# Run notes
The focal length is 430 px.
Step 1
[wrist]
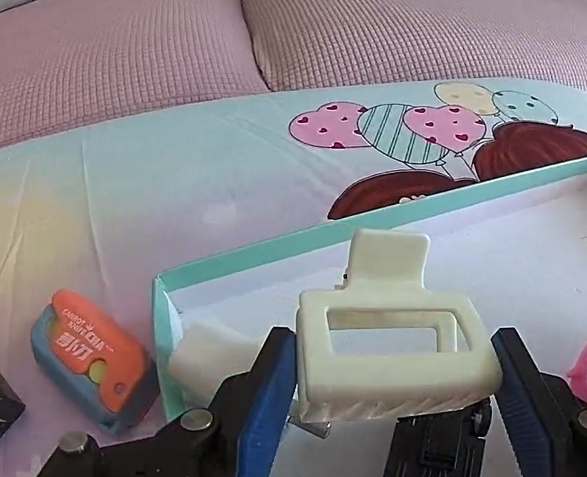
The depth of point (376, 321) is 11.4 centimeters.
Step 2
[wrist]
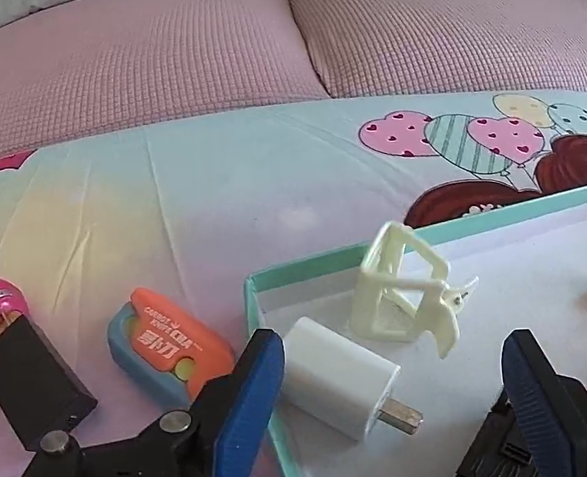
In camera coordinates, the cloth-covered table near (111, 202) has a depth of 27.2 centimeters.
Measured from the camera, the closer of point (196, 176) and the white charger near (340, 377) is the white charger near (340, 377).
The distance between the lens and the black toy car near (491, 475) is 13.0 centimeters.
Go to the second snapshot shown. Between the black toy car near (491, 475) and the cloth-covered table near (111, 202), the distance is 26.3 centimeters.
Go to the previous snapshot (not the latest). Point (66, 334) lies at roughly 17.8 centimeters from the camera.
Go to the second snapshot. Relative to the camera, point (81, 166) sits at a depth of 30.1 centimeters.
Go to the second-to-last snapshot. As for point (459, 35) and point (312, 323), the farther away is point (459, 35).
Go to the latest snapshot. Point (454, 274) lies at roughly 21.4 centimeters from the camera.
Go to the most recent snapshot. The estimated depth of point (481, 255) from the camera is 21.8 centimeters.
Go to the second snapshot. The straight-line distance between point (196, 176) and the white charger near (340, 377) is 18.2 centimeters.
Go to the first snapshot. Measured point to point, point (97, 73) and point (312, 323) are 39.8 centimeters apart.
